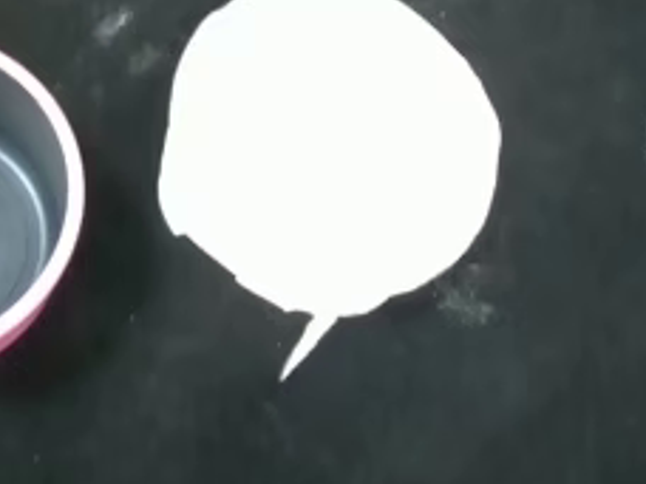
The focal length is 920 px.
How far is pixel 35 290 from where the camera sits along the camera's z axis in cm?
21.7

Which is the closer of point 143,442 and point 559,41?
point 143,442

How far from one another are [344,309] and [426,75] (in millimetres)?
79

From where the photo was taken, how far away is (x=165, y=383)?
0.894 ft

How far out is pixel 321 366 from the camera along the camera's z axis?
0.948ft

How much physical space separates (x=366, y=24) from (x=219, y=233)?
81mm

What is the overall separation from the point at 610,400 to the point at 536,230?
6.0 centimetres

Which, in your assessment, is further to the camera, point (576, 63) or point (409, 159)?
point (576, 63)

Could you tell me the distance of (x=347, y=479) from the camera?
0.28m

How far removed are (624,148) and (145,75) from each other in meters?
0.18

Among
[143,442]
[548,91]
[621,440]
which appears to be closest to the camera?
[143,442]

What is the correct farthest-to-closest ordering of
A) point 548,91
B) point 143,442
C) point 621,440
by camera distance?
point 548,91 > point 621,440 > point 143,442

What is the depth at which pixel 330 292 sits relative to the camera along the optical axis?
0.28m

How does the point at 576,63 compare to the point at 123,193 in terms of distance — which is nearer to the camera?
the point at 123,193

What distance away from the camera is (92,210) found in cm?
28.0

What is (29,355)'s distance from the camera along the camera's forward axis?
26.3 cm

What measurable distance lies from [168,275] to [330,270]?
0.05 m

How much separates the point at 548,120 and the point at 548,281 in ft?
0.20

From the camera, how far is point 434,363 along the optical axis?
0.987ft

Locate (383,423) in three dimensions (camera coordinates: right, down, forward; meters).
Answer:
(0.018, 0.055, 0.290)

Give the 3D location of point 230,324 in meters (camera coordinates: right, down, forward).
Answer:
(-0.029, 0.025, 0.284)

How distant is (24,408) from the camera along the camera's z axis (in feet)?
0.85

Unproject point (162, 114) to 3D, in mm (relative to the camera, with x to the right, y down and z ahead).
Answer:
(-53, -42, 297)
